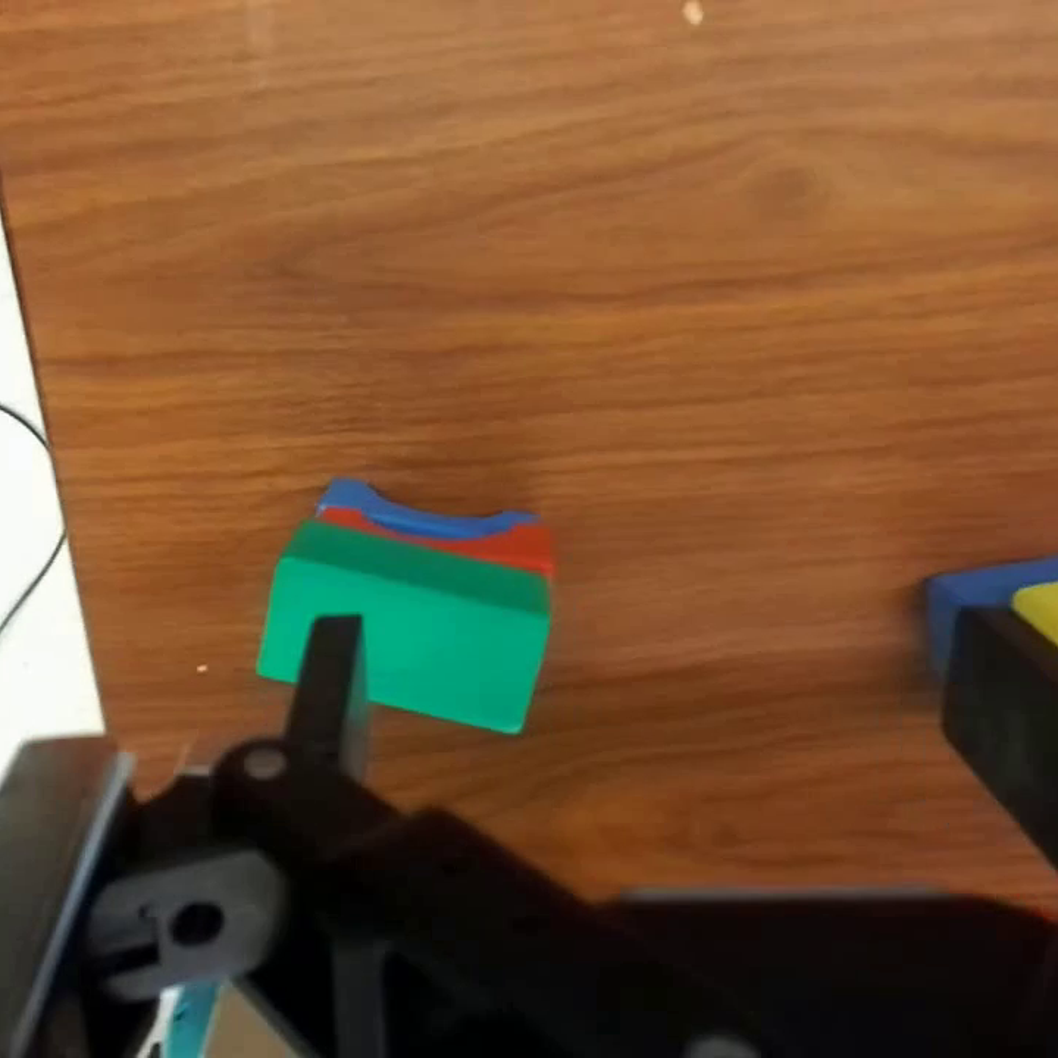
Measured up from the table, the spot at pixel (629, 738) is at 0.00 m.
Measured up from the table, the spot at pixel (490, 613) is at 0.08 m.
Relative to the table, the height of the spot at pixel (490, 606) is 0.08 m.
